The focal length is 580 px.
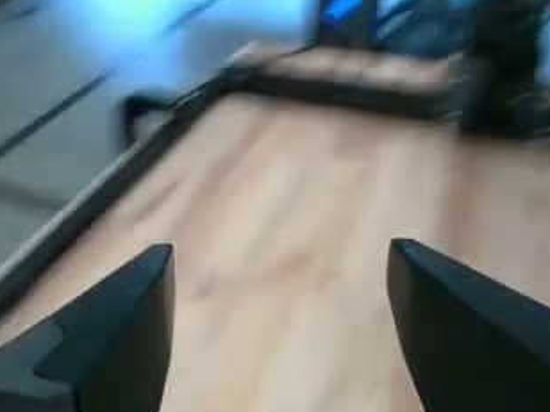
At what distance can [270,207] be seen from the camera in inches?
24.46

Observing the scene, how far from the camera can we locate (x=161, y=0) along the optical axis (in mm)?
3843

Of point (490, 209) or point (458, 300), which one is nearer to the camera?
point (458, 300)

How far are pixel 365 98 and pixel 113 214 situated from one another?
0.38 metres

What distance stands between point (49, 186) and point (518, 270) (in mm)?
1918

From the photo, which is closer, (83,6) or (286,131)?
(286,131)

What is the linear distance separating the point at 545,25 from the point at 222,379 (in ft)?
1.64

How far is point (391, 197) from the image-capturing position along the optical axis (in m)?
0.64

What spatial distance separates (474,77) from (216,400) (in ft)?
1.60

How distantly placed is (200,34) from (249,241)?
9.899 ft

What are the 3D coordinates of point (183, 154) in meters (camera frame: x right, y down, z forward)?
(-0.114, -0.064, 0.703)

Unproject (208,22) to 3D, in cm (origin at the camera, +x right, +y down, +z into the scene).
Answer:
(-42.0, -114.8, 352.3)

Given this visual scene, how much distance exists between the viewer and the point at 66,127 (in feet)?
8.16

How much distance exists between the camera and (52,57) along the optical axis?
311.8 cm

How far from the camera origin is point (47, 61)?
10.078 feet

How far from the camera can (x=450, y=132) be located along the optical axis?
0.75 meters

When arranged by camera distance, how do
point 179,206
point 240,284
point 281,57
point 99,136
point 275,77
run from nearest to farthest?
point 240,284, point 179,206, point 275,77, point 281,57, point 99,136

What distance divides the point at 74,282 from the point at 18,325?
0.06 metres

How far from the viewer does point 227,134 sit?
74.5 cm

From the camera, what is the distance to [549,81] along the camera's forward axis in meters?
0.69

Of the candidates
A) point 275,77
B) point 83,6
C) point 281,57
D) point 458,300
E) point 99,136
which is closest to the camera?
point 458,300

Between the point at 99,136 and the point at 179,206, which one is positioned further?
the point at 99,136

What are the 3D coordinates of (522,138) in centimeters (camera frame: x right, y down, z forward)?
(30.0, -8.4, 72.9)
